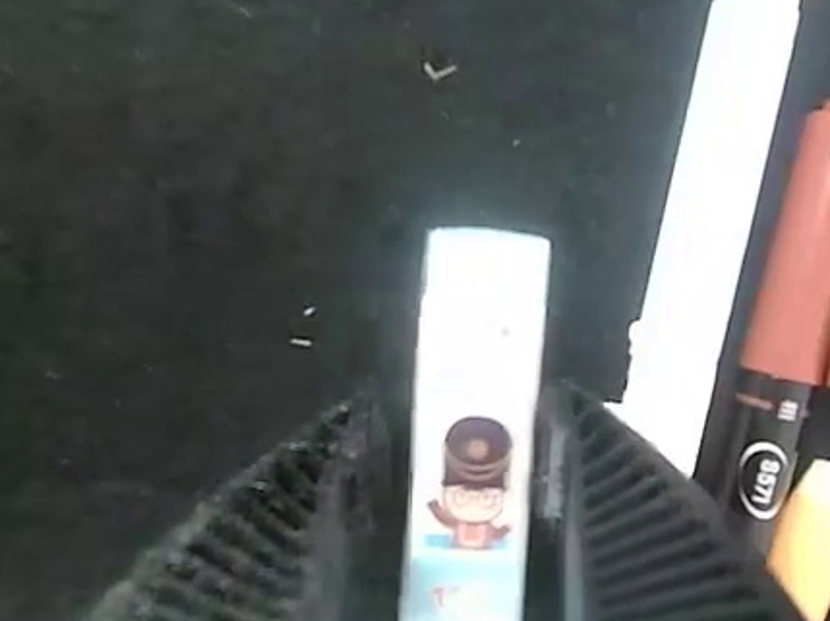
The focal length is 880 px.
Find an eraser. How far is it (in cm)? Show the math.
Position in the image: (486, 277)
Opposite edges: (413, 446), (533, 455)
Span in the image = √((533 − 413)² + (455 − 446)²) = 120 px
Physical span ≈ 1.6 cm
Distance from the camera = focal length × physical span ÷ span in the image = 880 × 1.6 ÷ 120 = 11.7 cm
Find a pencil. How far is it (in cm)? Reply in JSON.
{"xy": [809, 544], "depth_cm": 13.5}
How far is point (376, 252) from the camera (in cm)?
13.1
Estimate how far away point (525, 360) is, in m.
0.116
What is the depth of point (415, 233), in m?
0.131
